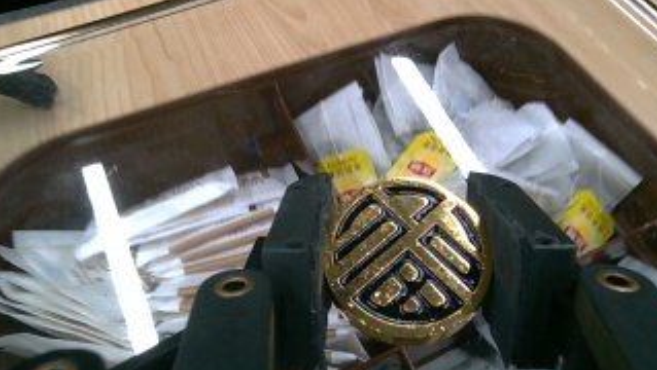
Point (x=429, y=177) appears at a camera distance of 0.183 m.
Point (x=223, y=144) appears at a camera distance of 0.217 m.
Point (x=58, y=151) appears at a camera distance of 0.185 m.
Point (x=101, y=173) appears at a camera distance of 0.199 m.
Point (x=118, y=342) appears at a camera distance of 0.151 m.
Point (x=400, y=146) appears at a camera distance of 0.201 m.
